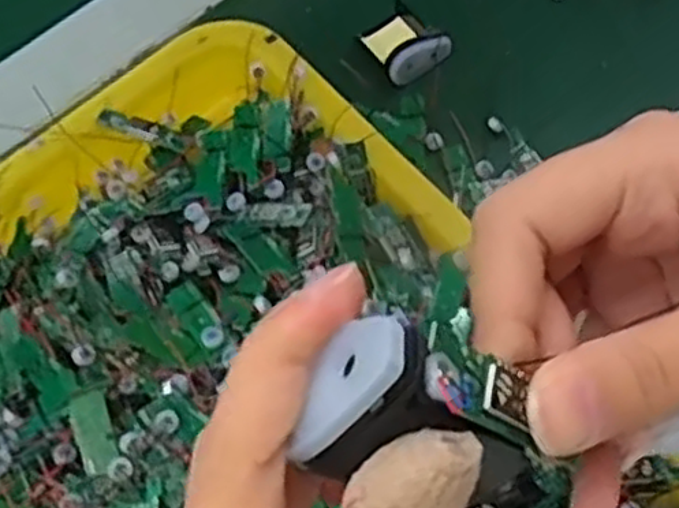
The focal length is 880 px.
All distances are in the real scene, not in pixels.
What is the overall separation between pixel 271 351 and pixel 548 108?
307 millimetres

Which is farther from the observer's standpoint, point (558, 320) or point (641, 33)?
point (641, 33)

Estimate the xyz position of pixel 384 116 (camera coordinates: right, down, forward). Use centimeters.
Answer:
(2.2, -6.8, 43.1)

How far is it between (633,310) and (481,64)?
263 mm

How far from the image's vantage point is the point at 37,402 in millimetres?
367

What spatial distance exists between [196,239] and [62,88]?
14.3 centimetres

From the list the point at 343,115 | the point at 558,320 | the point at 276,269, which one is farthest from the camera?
the point at 343,115

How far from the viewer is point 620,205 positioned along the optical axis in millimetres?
168

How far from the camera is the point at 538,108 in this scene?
16.63 inches

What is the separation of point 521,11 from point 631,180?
30.4 centimetres

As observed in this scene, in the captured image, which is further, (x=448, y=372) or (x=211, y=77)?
(x=211, y=77)

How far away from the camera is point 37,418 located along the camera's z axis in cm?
36.6

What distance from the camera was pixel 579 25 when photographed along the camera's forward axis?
43.8 centimetres

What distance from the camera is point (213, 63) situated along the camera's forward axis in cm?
43.4

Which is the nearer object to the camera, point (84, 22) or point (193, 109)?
point (193, 109)

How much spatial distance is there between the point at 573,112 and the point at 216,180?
6.82 inches

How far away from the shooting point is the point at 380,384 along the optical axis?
0.14m

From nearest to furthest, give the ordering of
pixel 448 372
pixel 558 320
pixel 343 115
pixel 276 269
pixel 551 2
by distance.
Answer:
pixel 448 372
pixel 558 320
pixel 276 269
pixel 343 115
pixel 551 2

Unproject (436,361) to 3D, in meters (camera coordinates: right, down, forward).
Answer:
(0.016, 0.018, 0.146)

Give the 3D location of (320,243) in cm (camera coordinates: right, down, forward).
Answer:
(-0.7, -0.4, 35.8)

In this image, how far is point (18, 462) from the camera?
0.36 metres

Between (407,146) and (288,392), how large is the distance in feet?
0.94

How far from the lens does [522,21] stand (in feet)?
1.46
